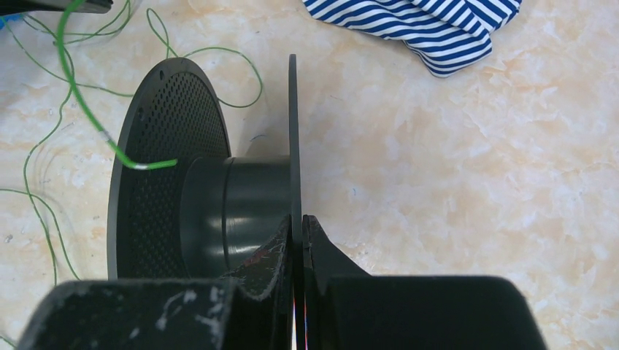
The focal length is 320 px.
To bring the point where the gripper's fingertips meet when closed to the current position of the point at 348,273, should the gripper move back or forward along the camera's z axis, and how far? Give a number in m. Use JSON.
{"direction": "back", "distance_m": 0.068}

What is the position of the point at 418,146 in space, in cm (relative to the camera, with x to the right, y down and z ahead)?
(10.8, -3.1, 31.3)

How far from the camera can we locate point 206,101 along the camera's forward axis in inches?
8.13

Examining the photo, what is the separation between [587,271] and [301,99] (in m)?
0.328

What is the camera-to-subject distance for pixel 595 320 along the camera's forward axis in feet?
0.994

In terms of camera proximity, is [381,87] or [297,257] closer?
[297,257]

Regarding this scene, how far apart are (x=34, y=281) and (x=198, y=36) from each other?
28.7 centimetres

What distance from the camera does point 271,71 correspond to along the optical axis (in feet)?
1.039

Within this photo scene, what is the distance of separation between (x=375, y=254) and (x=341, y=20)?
23.0cm

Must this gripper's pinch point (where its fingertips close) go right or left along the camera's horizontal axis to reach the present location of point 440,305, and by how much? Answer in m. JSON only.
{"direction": "right", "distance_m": 0.017}

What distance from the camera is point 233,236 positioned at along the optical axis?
0.171 m

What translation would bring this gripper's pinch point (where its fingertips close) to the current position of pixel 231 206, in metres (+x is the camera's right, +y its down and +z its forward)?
(-0.039, -0.004, 0.024)

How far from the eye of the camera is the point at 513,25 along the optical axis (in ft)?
1.058

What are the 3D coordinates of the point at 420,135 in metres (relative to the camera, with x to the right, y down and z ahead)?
(0.110, -0.041, 0.314)

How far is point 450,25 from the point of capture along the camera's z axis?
0.288 meters

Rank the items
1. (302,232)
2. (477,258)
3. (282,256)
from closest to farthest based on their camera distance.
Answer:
(282,256), (302,232), (477,258)

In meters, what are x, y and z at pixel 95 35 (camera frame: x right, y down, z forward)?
(-0.216, -0.143, 0.314)

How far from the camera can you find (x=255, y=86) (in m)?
0.315

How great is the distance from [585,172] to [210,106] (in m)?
0.360

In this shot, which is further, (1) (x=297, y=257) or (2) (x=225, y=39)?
(2) (x=225, y=39)

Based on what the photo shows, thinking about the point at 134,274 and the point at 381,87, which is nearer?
the point at 134,274

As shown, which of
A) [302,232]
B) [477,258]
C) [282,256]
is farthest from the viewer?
[477,258]

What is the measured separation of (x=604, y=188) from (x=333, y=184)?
271 mm

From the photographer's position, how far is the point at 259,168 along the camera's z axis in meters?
0.186

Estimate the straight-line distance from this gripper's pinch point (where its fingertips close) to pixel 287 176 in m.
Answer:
0.041

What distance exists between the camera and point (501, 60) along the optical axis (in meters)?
0.320

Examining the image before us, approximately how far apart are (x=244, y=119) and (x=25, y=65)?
0.228 metres
